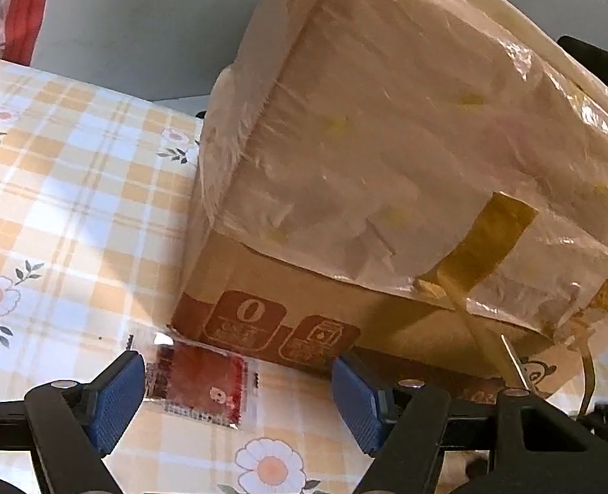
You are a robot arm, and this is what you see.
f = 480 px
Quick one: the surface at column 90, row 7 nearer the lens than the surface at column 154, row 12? yes
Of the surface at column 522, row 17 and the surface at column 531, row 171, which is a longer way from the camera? The surface at column 531, row 171 is further away.
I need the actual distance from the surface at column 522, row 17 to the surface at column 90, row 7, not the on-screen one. Looks like 113.7 cm.
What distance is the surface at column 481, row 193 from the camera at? Close to 19.9 cm.
